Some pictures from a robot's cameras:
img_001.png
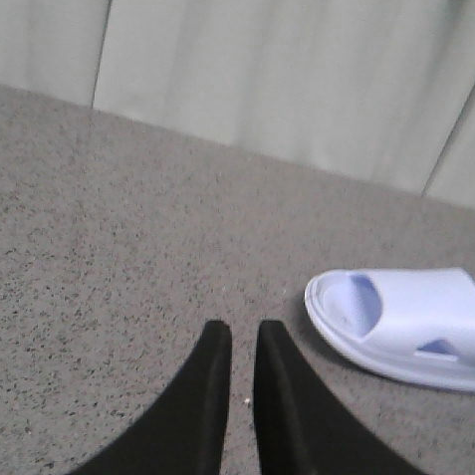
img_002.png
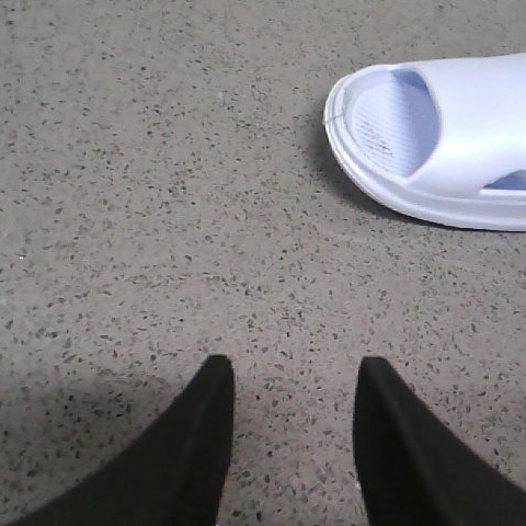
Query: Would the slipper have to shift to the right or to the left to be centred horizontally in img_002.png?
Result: Left.
